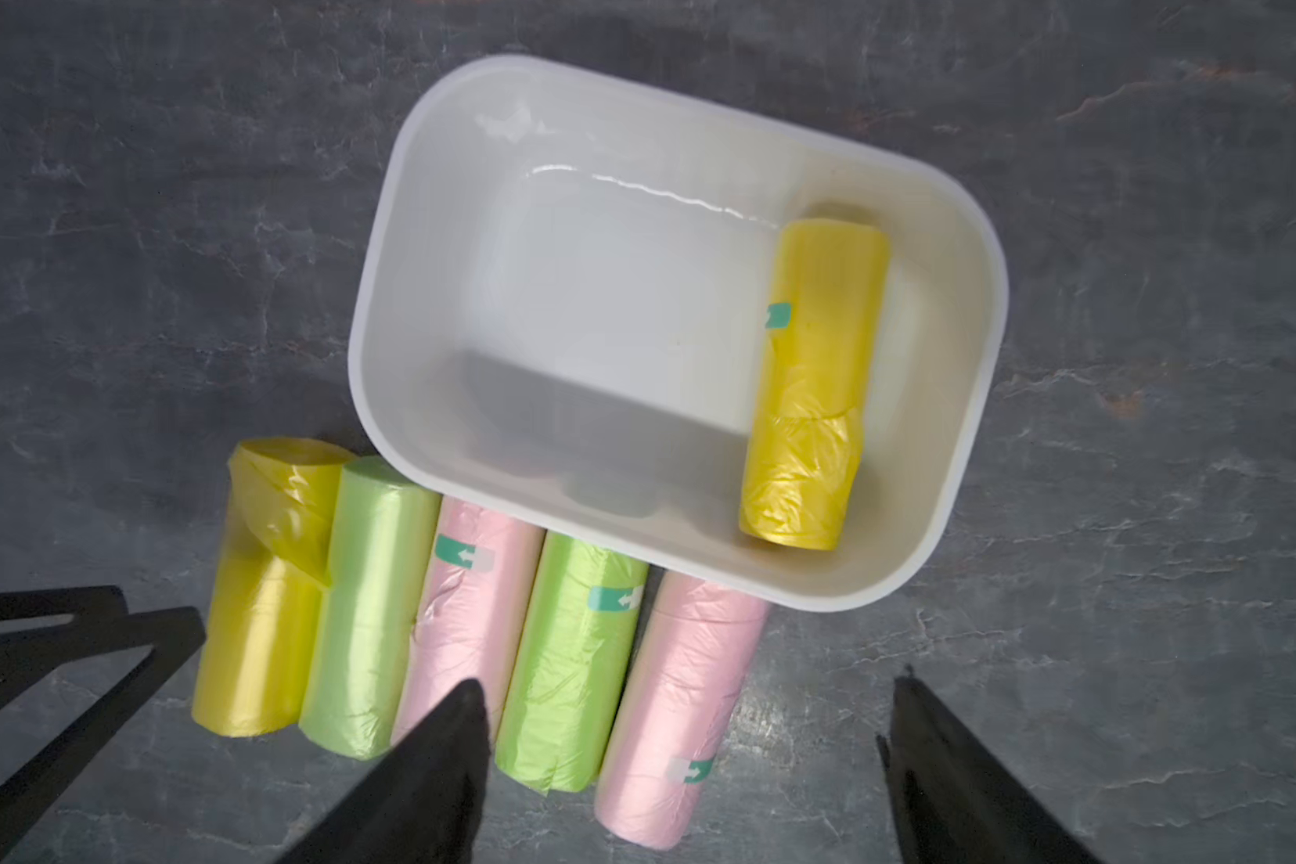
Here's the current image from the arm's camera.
The physical width of the yellow roll near (x=812, y=413) comes out to 45 millimeters.
As far as I can tell, the box is 235 millimeters from the camera.
The distance of the yellow roll near (x=812, y=413) from the mid pink roll near (x=458, y=649) is about 187 millimeters.
